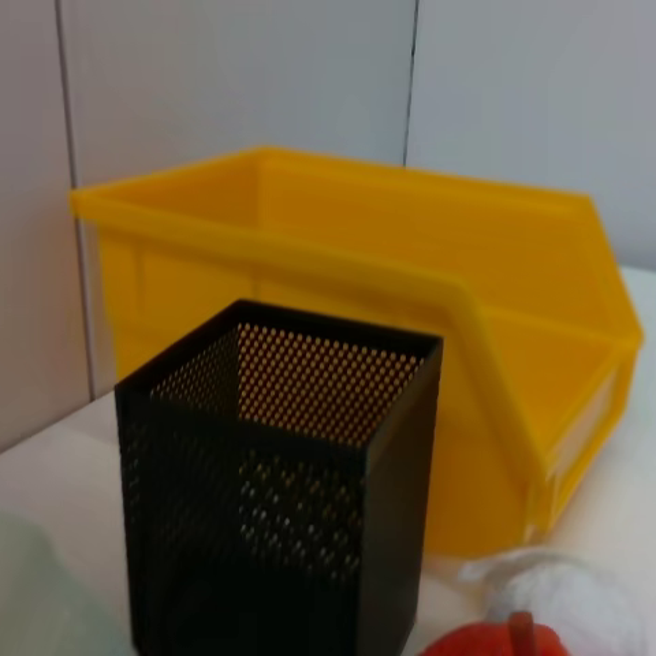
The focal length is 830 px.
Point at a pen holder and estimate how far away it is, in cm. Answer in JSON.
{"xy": [279, 494], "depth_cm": 21.1}
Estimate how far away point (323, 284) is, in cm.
30.2
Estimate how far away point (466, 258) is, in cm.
40.8
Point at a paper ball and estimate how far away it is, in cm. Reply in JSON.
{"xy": [559, 602], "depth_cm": 25.0}
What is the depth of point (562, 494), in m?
0.318
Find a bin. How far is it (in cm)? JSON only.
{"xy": [436, 343], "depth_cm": 25.2}
